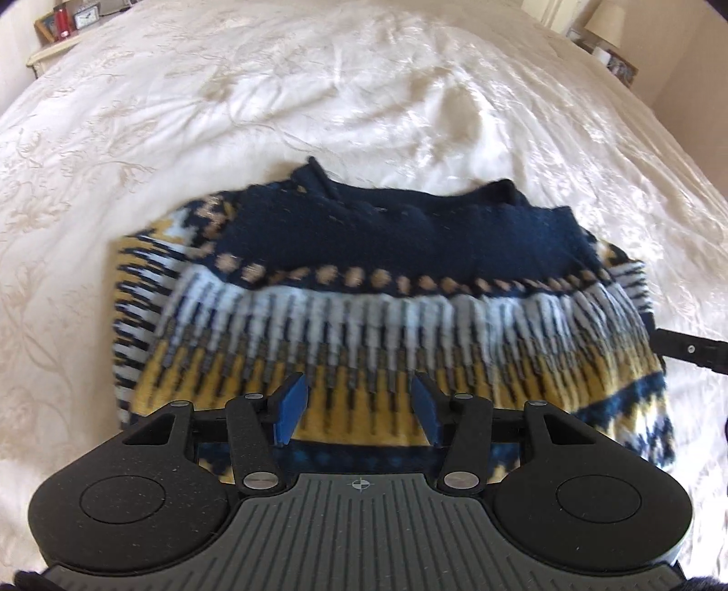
### Depth of the bed at (409, 91) from the viewer? Answer in a sentence.
Measured from the camera, the bed at (409, 91) is 14.7 in away.

### depth from camera for the surface at (435, 77)
Answer in a sentence.
In camera coordinates, the surface at (435, 77) has a depth of 16.1 in.

### Q: distance between the knitted sweater at (373, 318) and the surface at (499, 72)? Answer in a sentence.
distance from the knitted sweater at (373, 318) to the surface at (499, 72) is roughly 24.4 in

### In this image, which is closer: the surface at (603, 285) or the surface at (558, 190)? Answer in a sentence.
Out of the surface at (603, 285) and the surface at (558, 190), closest to the camera is the surface at (603, 285).

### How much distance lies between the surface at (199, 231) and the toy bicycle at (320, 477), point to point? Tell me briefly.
I don't see a toy bicycle.

